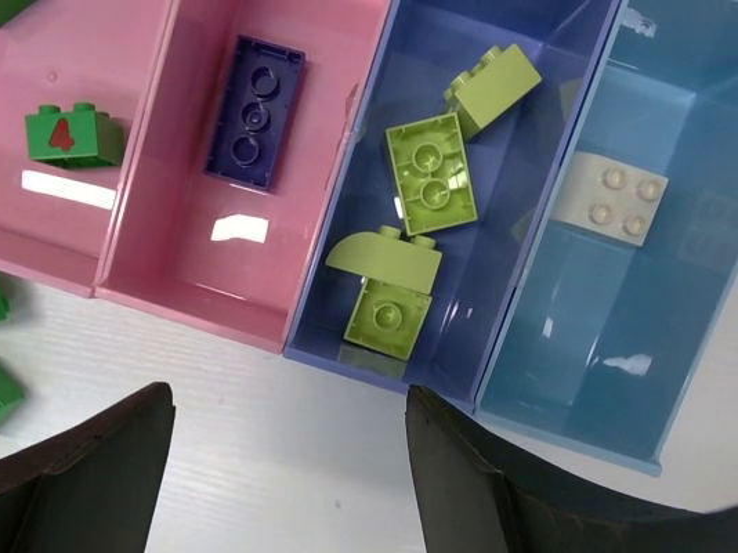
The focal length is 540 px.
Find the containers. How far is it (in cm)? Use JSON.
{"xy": [187, 311], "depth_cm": 20.5}
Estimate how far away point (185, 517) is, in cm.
29.1
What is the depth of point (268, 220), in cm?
26.4
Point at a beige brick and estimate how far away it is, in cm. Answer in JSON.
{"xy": [614, 201], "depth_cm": 23.8}
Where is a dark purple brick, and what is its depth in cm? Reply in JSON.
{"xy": [256, 109], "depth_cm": 24.8}
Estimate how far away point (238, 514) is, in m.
0.289
